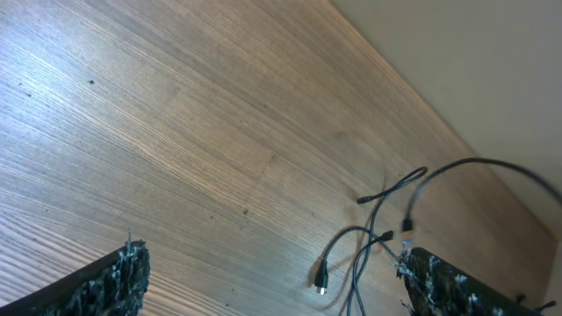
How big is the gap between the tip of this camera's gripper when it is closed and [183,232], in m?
0.321

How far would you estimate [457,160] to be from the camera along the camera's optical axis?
645 millimetres

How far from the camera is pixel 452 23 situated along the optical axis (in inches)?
16.79

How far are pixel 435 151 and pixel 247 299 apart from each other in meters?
0.486

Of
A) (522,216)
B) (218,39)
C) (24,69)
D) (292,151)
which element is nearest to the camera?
(24,69)

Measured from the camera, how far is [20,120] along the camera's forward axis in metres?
0.308

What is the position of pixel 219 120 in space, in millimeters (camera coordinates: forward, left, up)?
(406, 88, 54)

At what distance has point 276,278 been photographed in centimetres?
44.1

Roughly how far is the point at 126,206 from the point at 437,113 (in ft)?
2.022

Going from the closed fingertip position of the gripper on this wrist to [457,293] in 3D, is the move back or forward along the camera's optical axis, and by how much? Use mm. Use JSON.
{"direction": "back", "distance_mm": 26}

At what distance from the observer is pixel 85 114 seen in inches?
13.14

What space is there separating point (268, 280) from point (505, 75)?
505 mm

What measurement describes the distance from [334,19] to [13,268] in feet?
1.838

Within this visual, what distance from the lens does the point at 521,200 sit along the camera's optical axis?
763 mm

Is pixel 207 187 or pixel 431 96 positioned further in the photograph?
pixel 431 96

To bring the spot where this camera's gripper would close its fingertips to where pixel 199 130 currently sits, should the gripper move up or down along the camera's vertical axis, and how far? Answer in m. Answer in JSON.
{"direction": "up", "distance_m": 0.073}

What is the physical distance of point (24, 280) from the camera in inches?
12.09

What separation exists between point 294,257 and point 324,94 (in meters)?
0.275

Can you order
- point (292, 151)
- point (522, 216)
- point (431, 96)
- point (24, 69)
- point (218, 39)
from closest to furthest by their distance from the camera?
point (24, 69), point (218, 39), point (292, 151), point (431, 96), point (522, 216)

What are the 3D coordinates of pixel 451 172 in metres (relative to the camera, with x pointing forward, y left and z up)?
(0.637, -0.383, -0.031)

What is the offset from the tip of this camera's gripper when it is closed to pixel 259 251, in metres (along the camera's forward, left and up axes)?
(0.333, 0.033, -0.106)

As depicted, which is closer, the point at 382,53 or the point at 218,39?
the point at 218,39

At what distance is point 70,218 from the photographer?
326 mm

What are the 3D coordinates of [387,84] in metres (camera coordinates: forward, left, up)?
(0.553, -0.206, 0.145)

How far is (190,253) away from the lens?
0.385m

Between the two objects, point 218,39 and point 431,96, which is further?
point 431,96

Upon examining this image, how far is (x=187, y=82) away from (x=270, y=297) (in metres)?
0.339
